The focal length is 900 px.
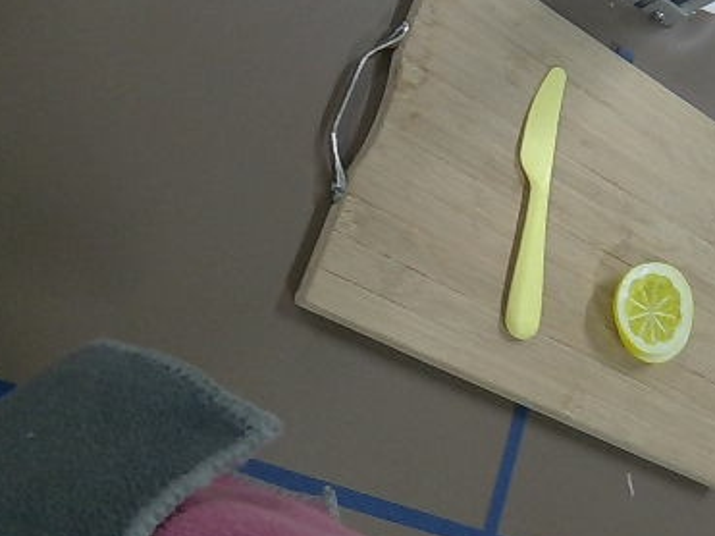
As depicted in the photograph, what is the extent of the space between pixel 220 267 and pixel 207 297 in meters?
0.017

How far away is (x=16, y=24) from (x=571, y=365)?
0.353m

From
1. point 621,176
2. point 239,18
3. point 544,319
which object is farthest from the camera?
point 621,176

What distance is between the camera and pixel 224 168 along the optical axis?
47.8 cm

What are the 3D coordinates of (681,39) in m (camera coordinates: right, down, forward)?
(0.230, -0.163, 0.618)

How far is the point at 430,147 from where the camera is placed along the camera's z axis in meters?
0.513

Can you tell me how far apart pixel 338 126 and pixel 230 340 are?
0.436 ft

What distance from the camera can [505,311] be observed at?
0.522 metres

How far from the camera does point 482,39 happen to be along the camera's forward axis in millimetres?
534

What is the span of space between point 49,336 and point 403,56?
0.240 metres

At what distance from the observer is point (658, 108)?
0.589 meters

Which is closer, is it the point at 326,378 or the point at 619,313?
the point at 326,378

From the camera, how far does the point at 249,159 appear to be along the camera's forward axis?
0.484 metres

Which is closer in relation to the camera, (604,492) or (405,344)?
(405,344)

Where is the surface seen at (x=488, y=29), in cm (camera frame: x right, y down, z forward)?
(7.9, -14.4, 53.7)

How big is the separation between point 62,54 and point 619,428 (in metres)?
0.381

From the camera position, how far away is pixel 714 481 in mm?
580

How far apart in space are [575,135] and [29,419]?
387 millimetres

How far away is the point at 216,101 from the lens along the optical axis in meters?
0.480

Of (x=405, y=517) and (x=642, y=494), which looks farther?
(x=642, y=494)

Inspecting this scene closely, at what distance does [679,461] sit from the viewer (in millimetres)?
568

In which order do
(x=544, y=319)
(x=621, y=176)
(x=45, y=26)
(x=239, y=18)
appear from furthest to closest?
(x=621, y=176), (x=544, y=319), (x=239, y=18), (x=45, y=26)

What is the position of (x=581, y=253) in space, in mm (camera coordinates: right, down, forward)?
(139, -9, 549)
